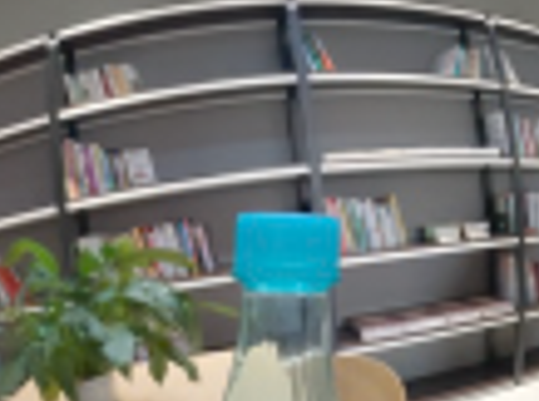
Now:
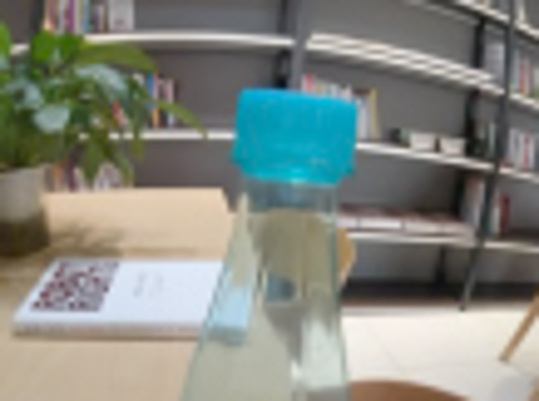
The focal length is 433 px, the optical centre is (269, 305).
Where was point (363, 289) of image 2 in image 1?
[420, 388]
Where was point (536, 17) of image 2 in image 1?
[524, 71]
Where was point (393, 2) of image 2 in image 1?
[390, 100]
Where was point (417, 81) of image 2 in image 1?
[431, 174]
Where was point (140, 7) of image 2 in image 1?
[156, 155]
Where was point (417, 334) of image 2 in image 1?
out of view
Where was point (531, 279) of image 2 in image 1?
out of view
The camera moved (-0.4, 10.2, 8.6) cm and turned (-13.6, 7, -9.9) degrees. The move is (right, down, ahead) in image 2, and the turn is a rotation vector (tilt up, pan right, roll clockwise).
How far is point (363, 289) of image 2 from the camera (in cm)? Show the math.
Same point in image 1: (420, 388)
Lens distortion: too large to triangulate
Estimated depth ≈ 234.4 cm
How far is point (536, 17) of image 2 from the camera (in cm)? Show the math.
Same point in image 1: (524, 71)
Lens distortion: too large to triangulate
Estimated depth ≈ 177.0 cm
